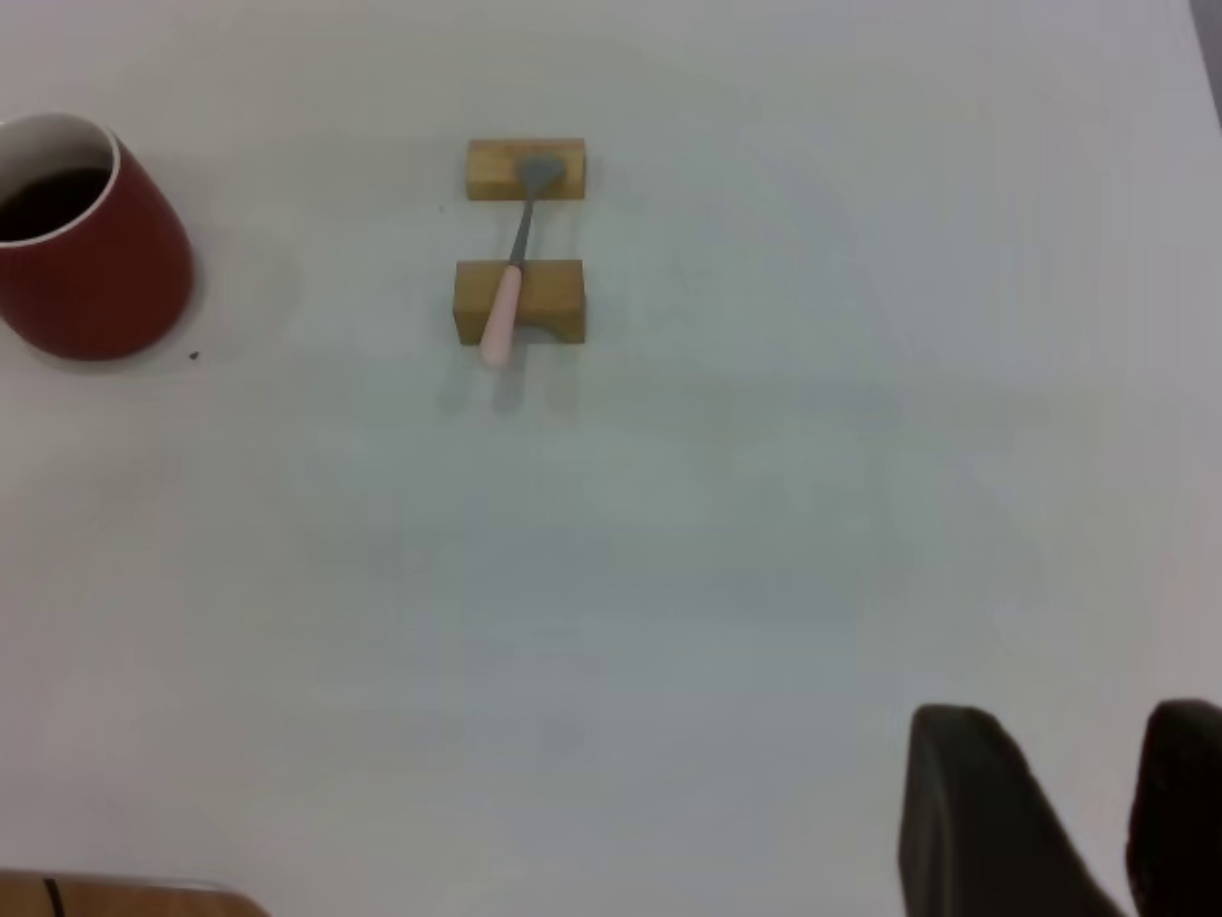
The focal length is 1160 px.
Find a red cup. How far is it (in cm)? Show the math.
Pixel: (96, 287)
Endpoints: (96, 125), (96, 360)
Apparent span = 360 − 125 = 235 px
Physical span ≈ 10.6 cm
Depth = focal length × physical span ÷ apparent span = 1160 × 10.6 ÷ 235 = 52.3 cm
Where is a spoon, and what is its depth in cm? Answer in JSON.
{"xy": [541, 170], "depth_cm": 58.9}
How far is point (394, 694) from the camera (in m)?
0.481
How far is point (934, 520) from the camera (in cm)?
51.6
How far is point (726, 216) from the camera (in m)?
0.595
